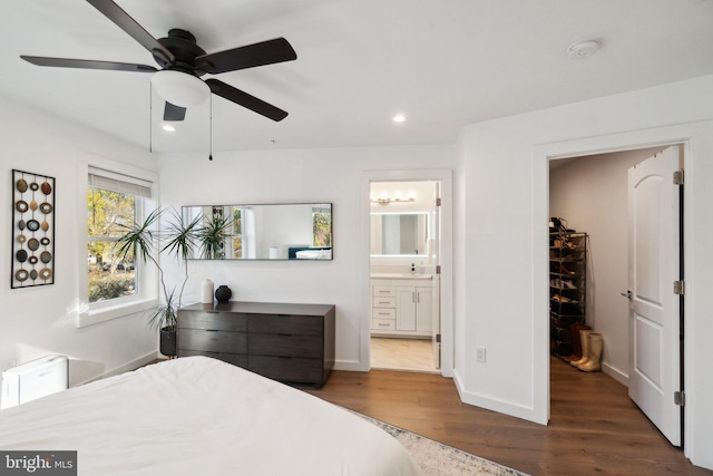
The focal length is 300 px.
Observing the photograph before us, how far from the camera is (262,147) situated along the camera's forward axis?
332 centimetres

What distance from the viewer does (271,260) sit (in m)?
3.37

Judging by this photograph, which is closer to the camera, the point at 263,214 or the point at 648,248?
the point at 648,248

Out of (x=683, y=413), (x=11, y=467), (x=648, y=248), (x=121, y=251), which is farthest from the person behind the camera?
(x=121, y=251)

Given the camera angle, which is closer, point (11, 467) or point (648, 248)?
point (11, 467)

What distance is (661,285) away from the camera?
7.14ft

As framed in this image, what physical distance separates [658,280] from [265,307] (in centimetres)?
334

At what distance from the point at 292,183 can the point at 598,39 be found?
2718 mm

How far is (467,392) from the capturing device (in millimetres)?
2619

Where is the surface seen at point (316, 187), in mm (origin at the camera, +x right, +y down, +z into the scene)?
(-441, -559, 3336)

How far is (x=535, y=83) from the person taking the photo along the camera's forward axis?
6.41ft

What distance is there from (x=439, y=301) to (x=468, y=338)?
2.13ft

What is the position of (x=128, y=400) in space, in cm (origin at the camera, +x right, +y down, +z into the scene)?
(-98, 70, 129)

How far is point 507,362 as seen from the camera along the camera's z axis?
8.07 ft

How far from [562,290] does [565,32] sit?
317cm

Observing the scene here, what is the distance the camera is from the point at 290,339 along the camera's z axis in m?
2.84

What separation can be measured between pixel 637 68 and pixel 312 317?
2.92 meters

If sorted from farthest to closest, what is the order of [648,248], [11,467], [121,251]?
1. [121,251]
2. [648,248]
3. [11,467]

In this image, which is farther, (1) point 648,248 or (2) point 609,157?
(2) point 609,157

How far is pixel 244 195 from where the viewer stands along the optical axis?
342 cm

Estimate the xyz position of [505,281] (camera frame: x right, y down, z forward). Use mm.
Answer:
(1227, 359, 2471)

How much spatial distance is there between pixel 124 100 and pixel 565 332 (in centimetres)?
494

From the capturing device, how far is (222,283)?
3.45 m
